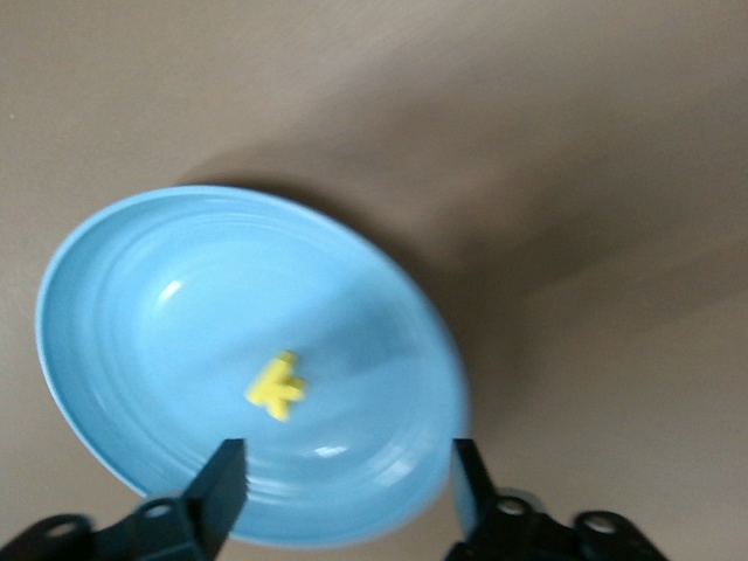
the blue plate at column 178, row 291 axial distance ahead of gripper = 4.6 centimetres
the blue plate left/right of gripper = left
Wrist camera up/down from the tool axis toward the blue plate = up
